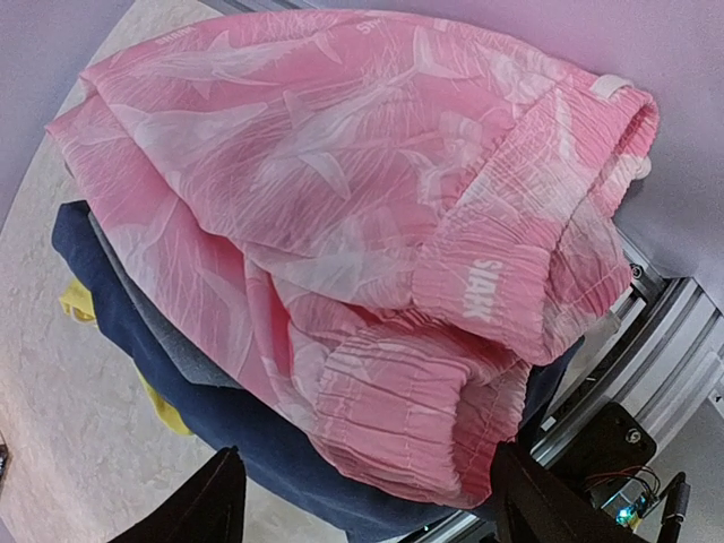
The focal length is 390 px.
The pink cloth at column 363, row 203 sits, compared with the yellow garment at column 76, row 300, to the right in the photo.
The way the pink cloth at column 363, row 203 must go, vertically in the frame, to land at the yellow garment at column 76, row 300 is down.
